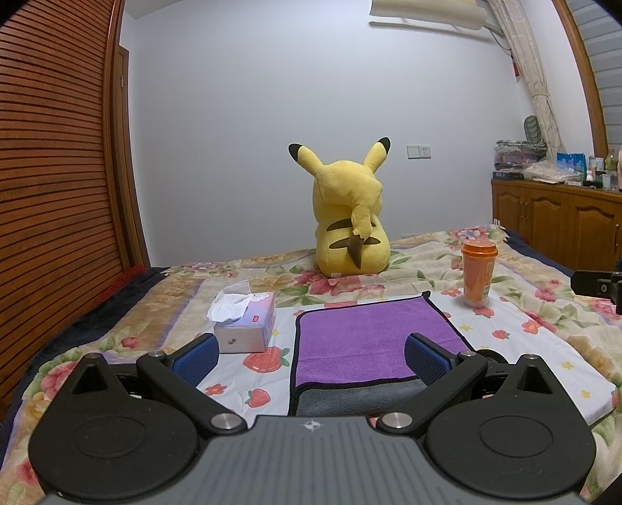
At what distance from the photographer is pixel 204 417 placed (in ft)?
0.198

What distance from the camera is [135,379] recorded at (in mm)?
82

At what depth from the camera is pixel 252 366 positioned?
464 millimetres

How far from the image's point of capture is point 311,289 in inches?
32.32

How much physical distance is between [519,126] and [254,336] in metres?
2.466

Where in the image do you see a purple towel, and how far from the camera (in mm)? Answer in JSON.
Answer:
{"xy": [361, 334], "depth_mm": 526}

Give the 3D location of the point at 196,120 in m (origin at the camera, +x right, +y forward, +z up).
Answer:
(-0.804, 1.661, 1.013)

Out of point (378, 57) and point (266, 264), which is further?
point (378, 57)

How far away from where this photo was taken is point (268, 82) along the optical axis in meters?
1.612

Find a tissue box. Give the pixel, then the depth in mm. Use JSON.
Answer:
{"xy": [247, 320], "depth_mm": 501}

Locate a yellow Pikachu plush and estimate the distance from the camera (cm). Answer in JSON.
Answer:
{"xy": [348, 217], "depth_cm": 87.4}

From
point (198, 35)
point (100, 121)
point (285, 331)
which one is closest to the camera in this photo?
point (285, 331)

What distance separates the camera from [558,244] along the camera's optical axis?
4.003 ft

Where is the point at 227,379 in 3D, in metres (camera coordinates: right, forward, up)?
(-0.141, 0.429, -0.178)

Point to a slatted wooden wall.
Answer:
(54, 175)

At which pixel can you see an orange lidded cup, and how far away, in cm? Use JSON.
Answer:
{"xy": [478, 272], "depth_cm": 54.2}

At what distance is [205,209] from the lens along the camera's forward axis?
6.091ft

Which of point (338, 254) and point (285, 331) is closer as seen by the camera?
point (285, 331)

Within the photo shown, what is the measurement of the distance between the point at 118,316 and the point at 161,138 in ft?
5.191

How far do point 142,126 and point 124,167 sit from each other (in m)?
0.337

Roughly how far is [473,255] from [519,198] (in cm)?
151.1

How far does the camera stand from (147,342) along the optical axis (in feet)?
1.835
